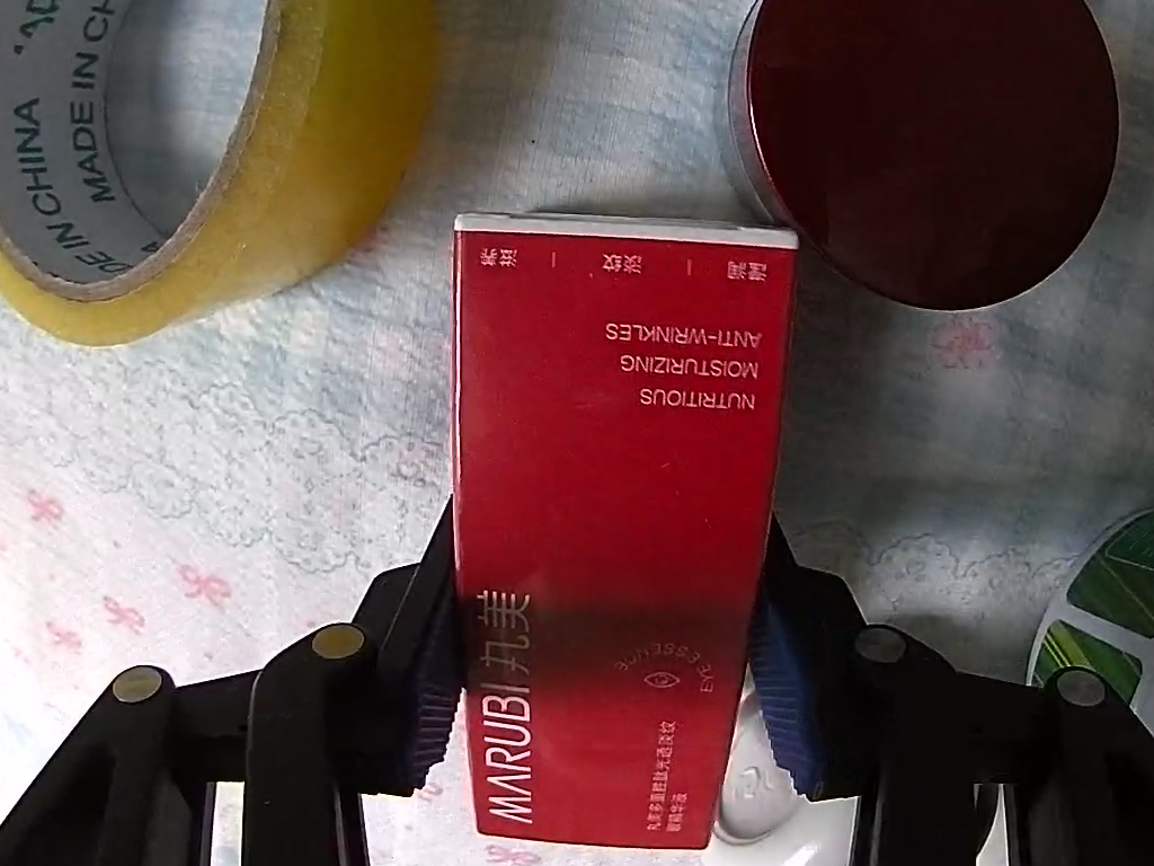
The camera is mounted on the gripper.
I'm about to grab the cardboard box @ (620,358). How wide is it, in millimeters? Approx. 42 millimeters
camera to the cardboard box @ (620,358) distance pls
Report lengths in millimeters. Approx. 87 millimeters
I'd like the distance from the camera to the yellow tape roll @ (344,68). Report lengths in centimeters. Approx. 8.4 centimeters
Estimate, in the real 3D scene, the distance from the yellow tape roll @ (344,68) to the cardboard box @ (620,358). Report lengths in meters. Approx. 0.054 meters
